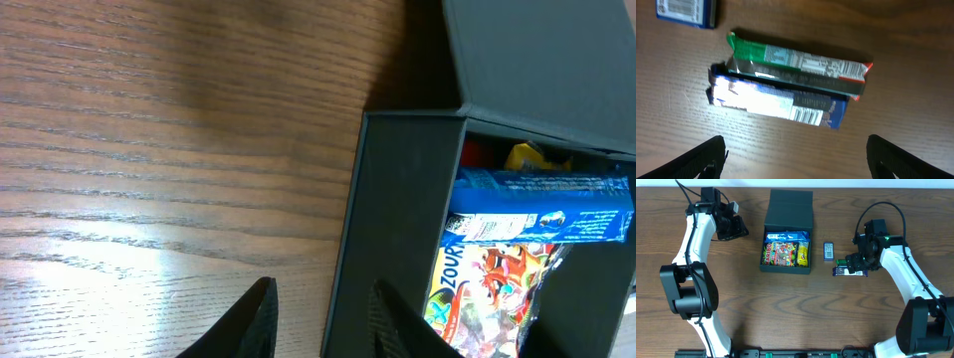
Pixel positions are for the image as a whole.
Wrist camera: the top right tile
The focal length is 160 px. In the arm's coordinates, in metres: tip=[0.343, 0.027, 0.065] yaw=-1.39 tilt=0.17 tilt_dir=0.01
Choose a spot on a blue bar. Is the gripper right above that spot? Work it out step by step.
Blue bar: pixel (770, 101)
Spot straight below the gripper: (792, 110)
Offset right in the picture ~ -0.020 m
Offset up in the picture ~ 0.008 m
Picture right, in the arm's axes = (cos(yaw), sin(yaw)) = (cos(-1.39), sin(-1.39)) = (0.180, -0.984)
Picture up, in the arm's axes = (-sin(yaw), cos(yaw)) = (0.984, 0.180)
Move = offset right * picture right + offset up * picture up = -0.020 * (0.180, -0.984) + 0.008 * (0.984, 0.180) = (0.004, 0.021) m
Target = tip + move = (0.343, 0.027) + (0.004, 0.021) = (0.347, 0.048) m
Distance to move = sqrt(0.004**2 + 0.021**2) = 0.021 m
Lined up (within 0.02 m)? 0.021 >= 0.02, so no
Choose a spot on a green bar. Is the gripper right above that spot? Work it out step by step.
Green bar: pixel (800, 57)
Spot straight below the gripper: (792, 110)
Offset right in the picture ~ 0.007 m
Offset up in the picture ~ 0.049 m
Picture right, in the arm's axes = (cos(yaw), sin(yaw)) = (cos(-1.39), sin(-1.39)) = (0.180, -0.984)
Picture up, in the arm's axes = (-sin(yaw), cos(yaw)) = (0.984, 0.180)
Move = offset right * picture right + offset up * picture up = 0.007 * (0.180, -0.984) + 0.049 * (0.984, 0.180) = (0.049, 0.002) m
Target = tip + move = (0.343, 0.027) + (0.049, 0.002) = (0.392, 0.029) m
Distance to move = sqrt(0.049**2 + 0.002**2) = 0.049 m
Lined up (within 0.02 m)? 0.049 >= 0.02, so no
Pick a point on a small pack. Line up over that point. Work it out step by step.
Small pack: pixel (685, 10)
Spot straight below the gripper: (792, 110)
Offset right in the picture ~ -0.082 m
Offset up in the picture ~ 0.084 m
Picture right, in the arm's axes = (cos(yaw), sin(yaw)) = (cos(-1.39), sin(-1.39)) = (0.180, -0.984)
Picture up, in the arm's axes = (-sin(yaw), cos(yaw)) = (0.984, 0.180)
Move = offset right * picture right + offset up * picture up = -0.082 * (0.180, -0.984) + 0.084 * (0.984, 0.180) = (0.068, 0.096) m
Target = tip + move = (0.343, 0.027) + (0.068, 0.096) = (0.411, 0.123) m
Distance to move = sqrt(0.068**2 + 0.096**2) = 0.118 m
Lined up before the move (within 0.02 m)? 0.118 >= 0.02, so no
